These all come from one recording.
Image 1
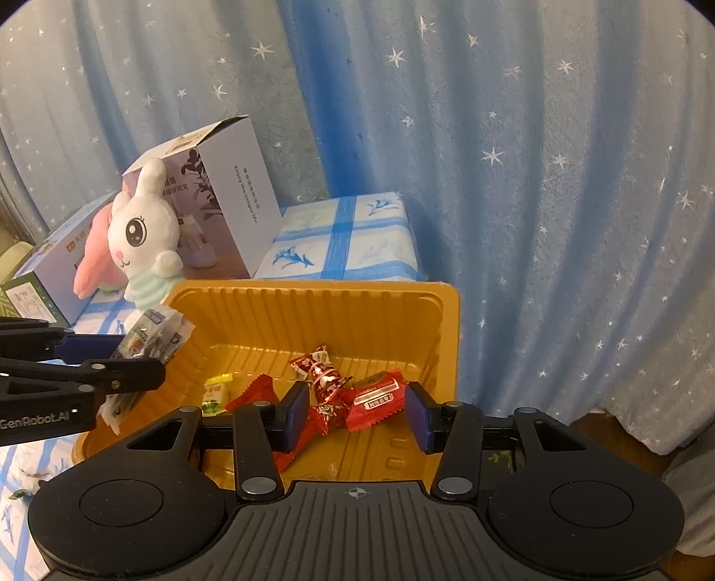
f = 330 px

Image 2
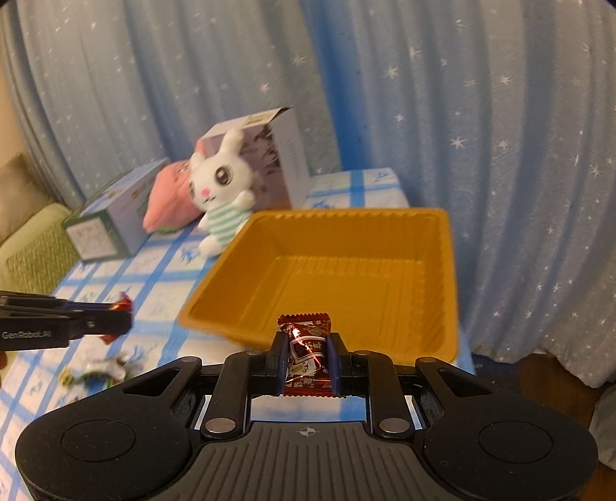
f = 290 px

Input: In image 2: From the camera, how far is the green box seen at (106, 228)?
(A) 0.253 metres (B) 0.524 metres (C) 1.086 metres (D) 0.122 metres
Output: (B)
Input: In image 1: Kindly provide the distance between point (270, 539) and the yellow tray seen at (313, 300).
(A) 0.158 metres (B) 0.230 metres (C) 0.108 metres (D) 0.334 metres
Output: (B)
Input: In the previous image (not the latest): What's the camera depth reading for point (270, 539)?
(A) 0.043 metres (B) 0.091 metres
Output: (A)
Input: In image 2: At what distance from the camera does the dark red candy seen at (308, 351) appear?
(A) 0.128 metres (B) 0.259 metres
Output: (A)
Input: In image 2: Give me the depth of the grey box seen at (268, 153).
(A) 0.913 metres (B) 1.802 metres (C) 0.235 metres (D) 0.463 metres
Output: (D)
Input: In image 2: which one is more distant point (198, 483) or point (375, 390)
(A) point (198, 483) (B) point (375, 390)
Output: (B)
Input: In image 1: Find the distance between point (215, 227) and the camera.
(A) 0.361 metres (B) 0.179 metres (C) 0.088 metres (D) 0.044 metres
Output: (A)
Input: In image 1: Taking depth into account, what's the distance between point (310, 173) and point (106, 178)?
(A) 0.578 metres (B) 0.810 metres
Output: (A)
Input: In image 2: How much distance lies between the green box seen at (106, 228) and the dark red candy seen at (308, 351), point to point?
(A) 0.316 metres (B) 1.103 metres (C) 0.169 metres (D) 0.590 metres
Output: (D)
